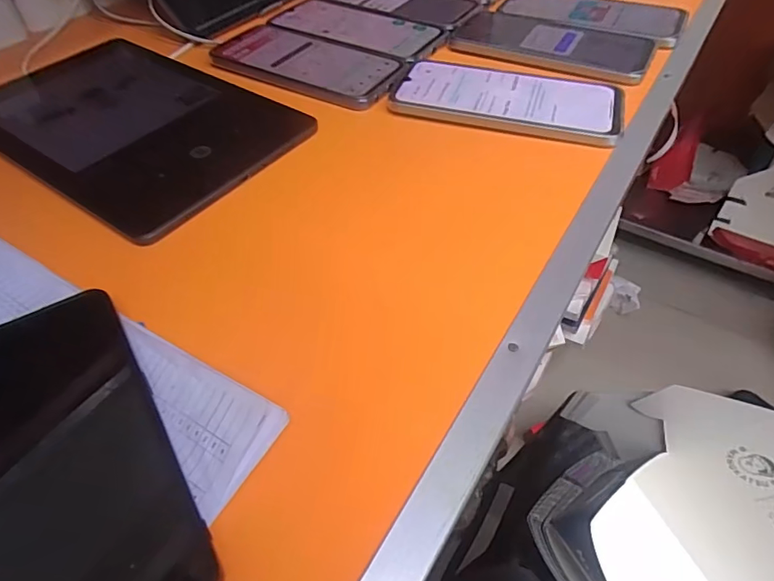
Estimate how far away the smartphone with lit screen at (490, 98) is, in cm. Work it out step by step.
Opposite edges: (397, 84), (622, 120)
Actual size: about 17.7 cm
Size in the image = sqrt((622 - 397)^2 + (120 - 84)^2) = 228 px
Focal length: about 480 px
Depth = focal length * actual size / size in the image = 480 * 17.7 / 228 = 37.3 cm
